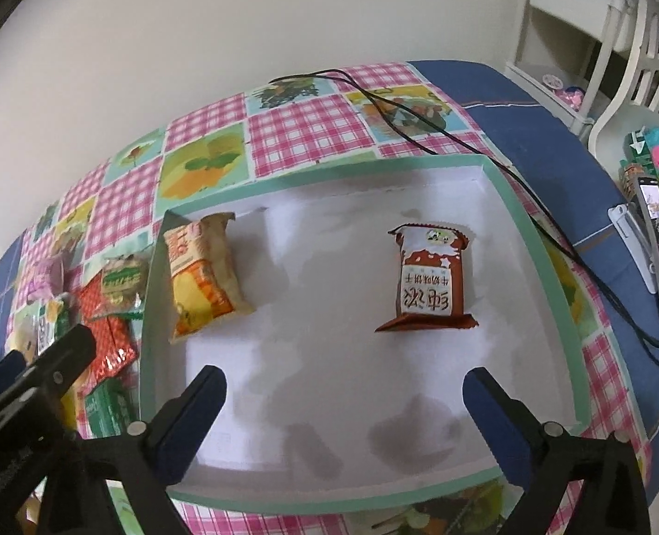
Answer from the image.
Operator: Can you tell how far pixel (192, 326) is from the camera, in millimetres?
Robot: 171 millimetres
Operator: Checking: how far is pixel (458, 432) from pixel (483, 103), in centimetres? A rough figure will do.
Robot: 39 centimetres
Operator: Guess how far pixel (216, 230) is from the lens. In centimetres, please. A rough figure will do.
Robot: 20 centimetres
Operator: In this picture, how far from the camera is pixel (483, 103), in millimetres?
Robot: 300 millimetres
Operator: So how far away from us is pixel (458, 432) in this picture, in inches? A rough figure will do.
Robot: 6 inches
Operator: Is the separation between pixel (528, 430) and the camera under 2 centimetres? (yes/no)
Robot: No
